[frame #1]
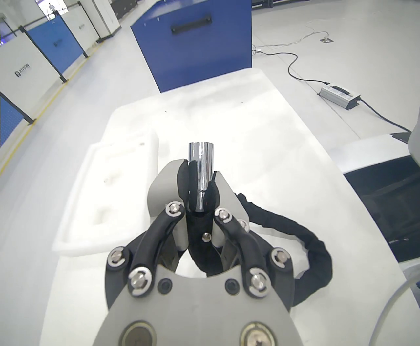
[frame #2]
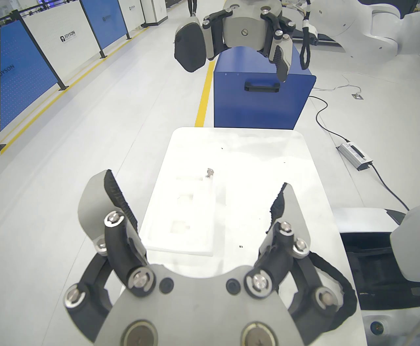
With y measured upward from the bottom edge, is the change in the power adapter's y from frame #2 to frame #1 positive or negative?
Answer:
positive
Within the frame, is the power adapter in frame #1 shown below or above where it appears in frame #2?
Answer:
above
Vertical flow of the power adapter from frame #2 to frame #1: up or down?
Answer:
up
